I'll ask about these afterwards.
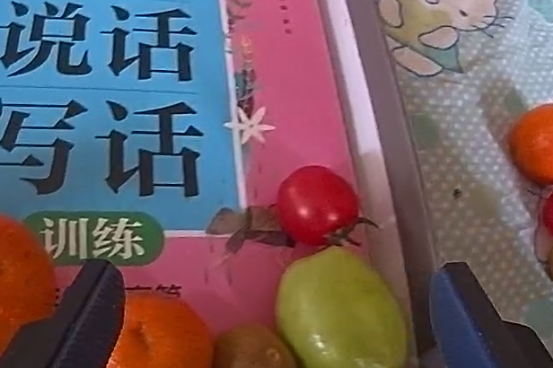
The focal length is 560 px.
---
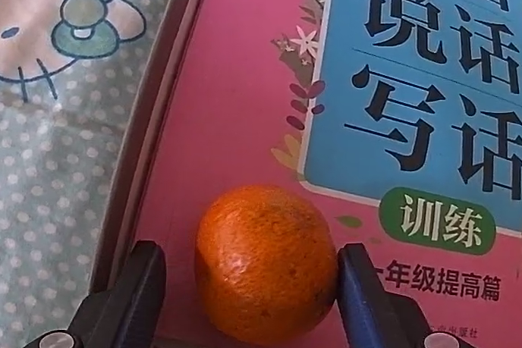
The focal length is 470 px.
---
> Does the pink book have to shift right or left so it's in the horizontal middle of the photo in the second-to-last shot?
right
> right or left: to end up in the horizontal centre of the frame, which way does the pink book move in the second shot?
left
